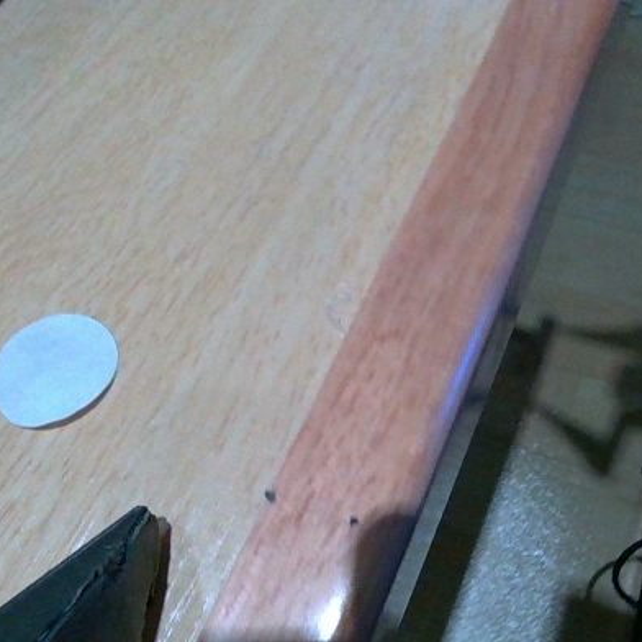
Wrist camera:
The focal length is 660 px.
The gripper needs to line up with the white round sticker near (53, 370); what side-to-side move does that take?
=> 7 cm to the left
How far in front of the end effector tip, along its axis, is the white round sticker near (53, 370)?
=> 4 cm
